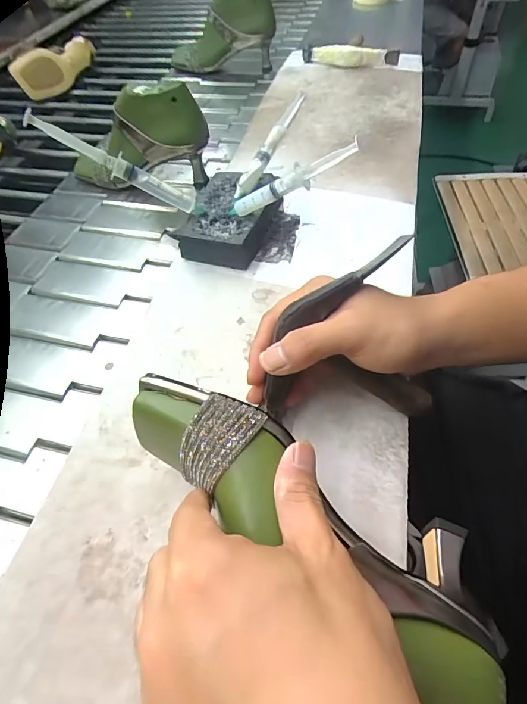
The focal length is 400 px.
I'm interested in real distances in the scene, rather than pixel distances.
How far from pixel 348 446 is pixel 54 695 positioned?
0.751 feet

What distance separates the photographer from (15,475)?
359mm

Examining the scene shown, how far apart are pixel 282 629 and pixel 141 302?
16.07 inches

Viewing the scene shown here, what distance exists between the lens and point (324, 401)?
1.059 feet

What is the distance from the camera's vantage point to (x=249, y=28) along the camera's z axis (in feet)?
2.936

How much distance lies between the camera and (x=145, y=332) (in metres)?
0.432

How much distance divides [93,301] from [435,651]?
46.4 centimetres

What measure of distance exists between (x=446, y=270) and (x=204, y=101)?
0.784m

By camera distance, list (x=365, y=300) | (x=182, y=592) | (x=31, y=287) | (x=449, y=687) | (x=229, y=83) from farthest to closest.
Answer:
(x=229, y=83) > (x=31, y=287) > (x=365, y=300) > (x=449, y=687) > (x=182, y=592)

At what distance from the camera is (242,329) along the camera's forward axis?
0.375 metres

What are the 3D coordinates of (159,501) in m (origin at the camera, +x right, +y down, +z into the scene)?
(-0.074, 0.106, 0.284)

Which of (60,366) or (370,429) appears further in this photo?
(60,366)

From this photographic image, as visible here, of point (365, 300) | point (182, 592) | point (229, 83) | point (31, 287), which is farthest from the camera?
point (229, 83)

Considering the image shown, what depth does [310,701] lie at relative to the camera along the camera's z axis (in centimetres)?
11.8

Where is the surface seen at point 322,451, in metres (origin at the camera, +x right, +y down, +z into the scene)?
(0.044, 0.074, 0.299)

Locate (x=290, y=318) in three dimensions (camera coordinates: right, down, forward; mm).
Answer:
(18, -22, 266)

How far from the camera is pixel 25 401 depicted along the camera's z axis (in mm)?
407

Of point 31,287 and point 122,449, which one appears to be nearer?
point 122,449

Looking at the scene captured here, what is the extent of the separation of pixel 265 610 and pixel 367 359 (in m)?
0.166

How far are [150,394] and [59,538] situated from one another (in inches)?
5.13

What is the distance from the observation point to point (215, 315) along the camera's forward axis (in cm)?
38.6

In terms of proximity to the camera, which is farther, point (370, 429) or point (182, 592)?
point (370, 429)

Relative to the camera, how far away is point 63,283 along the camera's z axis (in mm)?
510
